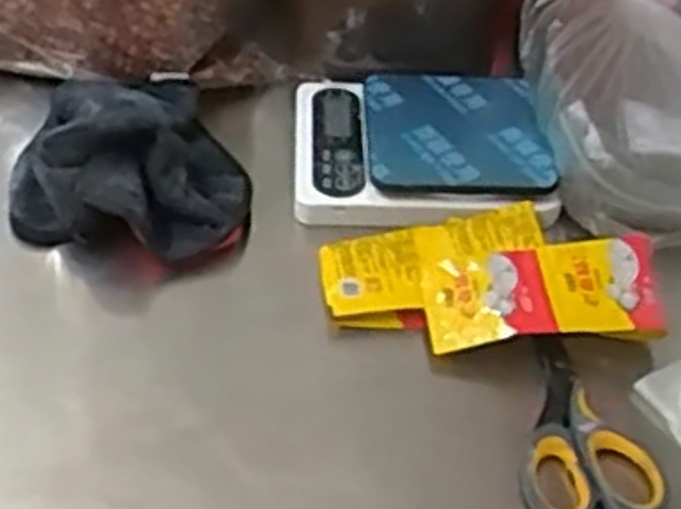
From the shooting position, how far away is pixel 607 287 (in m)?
0.63

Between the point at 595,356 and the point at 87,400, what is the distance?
0.29 meters

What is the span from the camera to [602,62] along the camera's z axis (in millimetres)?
699

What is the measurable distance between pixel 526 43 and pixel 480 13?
46 mm

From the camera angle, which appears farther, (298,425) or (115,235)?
(115,235)

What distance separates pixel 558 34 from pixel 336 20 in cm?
16.2

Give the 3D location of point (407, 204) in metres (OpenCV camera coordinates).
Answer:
(0.043, -0.032, 0.680)

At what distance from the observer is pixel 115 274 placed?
25.99 inches

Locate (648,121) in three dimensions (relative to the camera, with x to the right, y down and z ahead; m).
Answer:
(0.195, -0.085, 0.672)

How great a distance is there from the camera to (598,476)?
0.55 metres

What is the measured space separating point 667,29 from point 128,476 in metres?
0.45

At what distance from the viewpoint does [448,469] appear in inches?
21.94

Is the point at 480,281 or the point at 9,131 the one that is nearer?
the point at 480,281

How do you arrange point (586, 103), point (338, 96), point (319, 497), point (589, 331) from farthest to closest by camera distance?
point (338, 96) > point (586, 103) > point (589, 331) > point (319, 497)

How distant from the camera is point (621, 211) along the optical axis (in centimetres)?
66.5

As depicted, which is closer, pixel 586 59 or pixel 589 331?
pixel 589 331

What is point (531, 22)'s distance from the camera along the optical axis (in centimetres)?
73.9

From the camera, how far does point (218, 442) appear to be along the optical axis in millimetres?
568

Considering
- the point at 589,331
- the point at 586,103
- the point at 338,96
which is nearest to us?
the point at 589,331

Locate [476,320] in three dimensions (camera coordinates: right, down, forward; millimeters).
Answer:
(78, 38, 615)

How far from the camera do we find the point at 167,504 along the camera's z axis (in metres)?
0.54

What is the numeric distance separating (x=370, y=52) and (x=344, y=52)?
0.02 metres

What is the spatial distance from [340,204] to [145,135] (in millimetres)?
129
